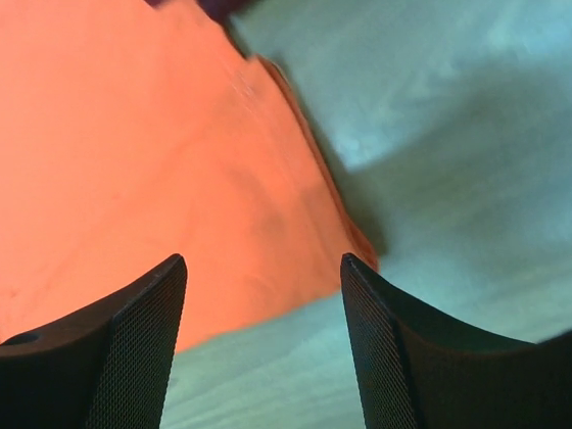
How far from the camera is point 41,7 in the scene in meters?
0.26

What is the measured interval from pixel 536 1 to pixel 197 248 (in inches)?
8.01

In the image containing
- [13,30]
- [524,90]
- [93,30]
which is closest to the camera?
[524,90]

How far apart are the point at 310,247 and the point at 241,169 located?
56 millimetres

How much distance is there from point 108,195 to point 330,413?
0.659ft

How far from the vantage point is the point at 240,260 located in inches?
9.23

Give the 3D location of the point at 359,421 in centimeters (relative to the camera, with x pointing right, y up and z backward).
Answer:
(4.1, -11.6, -22.5)

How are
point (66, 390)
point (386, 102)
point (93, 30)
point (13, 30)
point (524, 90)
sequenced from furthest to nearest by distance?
point (13, 30)
point (93, 30)
point (386, 102)
point (524, 90)
point (66, 390)

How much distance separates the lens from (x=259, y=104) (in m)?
0.20

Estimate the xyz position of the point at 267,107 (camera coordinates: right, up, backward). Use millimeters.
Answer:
(-10, 53, -199)

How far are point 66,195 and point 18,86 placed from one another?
0.290ft

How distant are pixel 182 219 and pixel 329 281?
0.10m

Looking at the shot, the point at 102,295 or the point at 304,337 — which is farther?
the point at 102,295

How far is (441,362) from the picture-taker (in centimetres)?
6.0

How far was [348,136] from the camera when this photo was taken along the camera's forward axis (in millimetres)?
186

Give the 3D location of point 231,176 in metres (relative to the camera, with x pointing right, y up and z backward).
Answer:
(-0.030, 0.021, -0.222)

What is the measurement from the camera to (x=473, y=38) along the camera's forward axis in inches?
6.04

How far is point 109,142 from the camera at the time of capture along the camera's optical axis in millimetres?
260

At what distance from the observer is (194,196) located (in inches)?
9.38

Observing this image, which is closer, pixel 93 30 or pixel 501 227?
pixel 501 227

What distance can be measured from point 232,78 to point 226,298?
0.426ft

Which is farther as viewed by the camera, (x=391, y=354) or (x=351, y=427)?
(x=351, y=427)

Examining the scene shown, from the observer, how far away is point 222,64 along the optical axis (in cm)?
20.6
